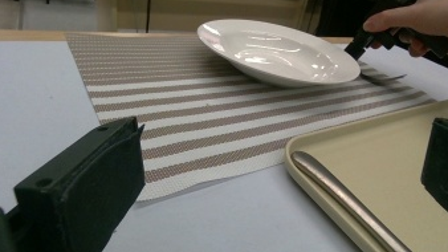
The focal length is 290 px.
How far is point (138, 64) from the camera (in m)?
0.324
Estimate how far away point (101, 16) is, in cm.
165.3
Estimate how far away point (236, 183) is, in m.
0.199
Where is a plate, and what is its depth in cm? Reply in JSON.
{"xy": [276, 51], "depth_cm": 43.6}
